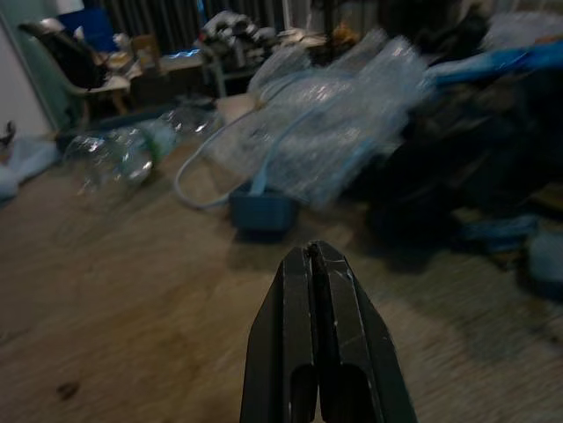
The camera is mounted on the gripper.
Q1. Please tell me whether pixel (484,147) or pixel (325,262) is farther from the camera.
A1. pixel (484,147)

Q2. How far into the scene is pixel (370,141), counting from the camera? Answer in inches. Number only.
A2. 9

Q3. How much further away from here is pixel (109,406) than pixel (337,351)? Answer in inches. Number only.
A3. 4

